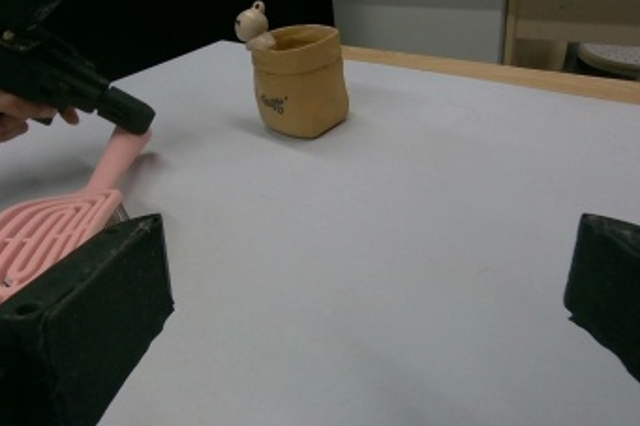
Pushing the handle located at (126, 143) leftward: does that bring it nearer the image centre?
no
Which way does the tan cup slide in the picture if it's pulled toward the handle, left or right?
left
